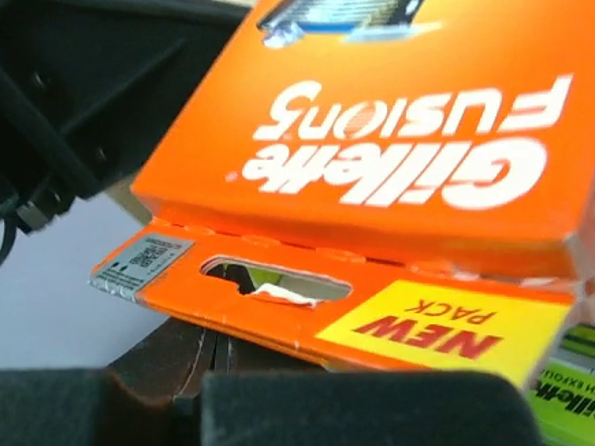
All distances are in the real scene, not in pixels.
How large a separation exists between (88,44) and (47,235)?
57.0cm

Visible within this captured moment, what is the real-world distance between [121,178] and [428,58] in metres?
0.113

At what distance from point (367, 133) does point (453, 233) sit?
2.8 centimetres

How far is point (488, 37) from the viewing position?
0.094 m

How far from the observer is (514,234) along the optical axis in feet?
0.238

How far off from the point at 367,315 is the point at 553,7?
58 mm

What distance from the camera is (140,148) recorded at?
0.580ft

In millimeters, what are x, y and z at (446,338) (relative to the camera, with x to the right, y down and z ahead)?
(20, 16, 76)

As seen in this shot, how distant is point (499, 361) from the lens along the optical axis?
71 millimetres

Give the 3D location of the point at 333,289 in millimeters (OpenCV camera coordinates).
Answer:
(6, 12, 95)

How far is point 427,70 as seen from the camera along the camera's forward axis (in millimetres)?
98

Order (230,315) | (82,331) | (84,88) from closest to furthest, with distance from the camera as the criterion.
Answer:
(230,315)
(84,88)
(82,331)

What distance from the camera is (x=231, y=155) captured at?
11.6cm

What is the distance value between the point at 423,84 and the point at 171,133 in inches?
2.62

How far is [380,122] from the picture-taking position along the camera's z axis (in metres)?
0.097

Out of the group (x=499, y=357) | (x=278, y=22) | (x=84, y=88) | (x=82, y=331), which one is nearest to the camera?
(x=499, y=357)

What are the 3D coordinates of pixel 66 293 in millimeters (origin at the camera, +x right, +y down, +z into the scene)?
(-315, 96, 707)

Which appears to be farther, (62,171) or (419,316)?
(62,171)

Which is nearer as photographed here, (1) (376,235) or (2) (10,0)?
(1) (376,235)

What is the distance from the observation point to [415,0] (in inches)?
4.37

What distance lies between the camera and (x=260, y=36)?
0.137 metres

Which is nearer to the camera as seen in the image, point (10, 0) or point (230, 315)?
point (230, 315)
